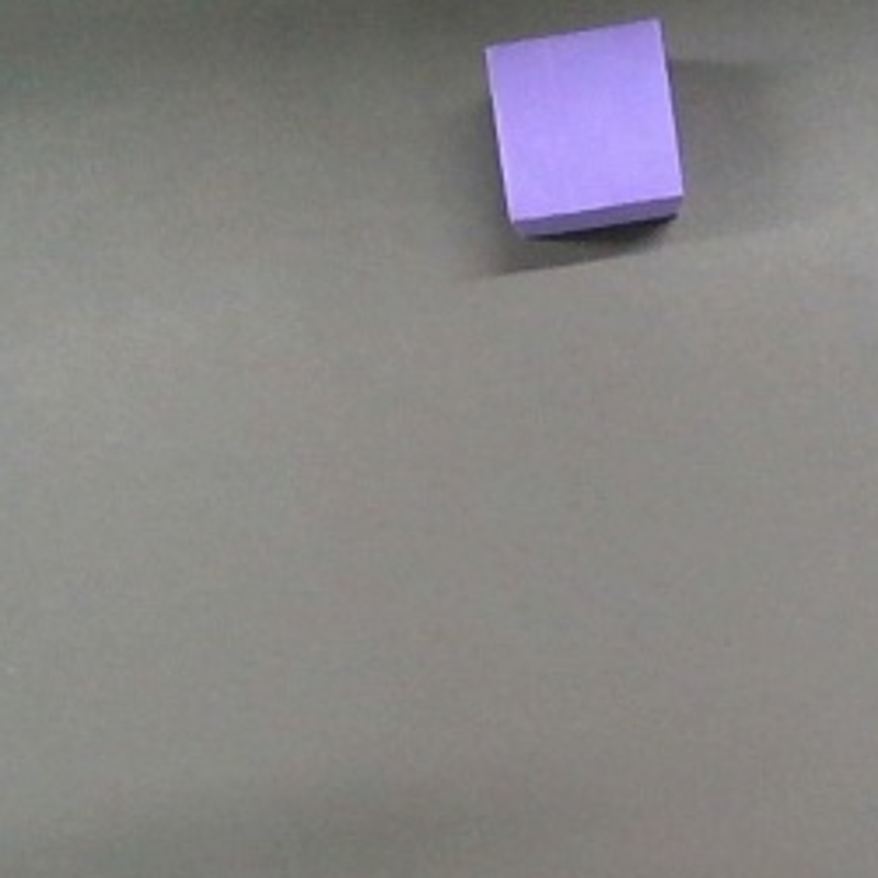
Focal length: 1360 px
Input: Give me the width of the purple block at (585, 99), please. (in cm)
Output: Roughly 6.1 cm
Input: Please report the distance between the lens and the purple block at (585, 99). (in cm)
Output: Roughly 46.2 cm
